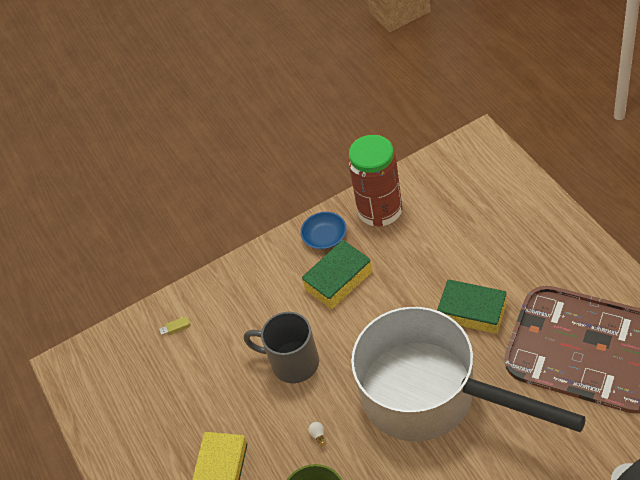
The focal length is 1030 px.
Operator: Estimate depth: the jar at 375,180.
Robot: 1.61 m.
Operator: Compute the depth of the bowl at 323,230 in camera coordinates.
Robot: 1.72 m.
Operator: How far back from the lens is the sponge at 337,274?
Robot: 1.62 m.
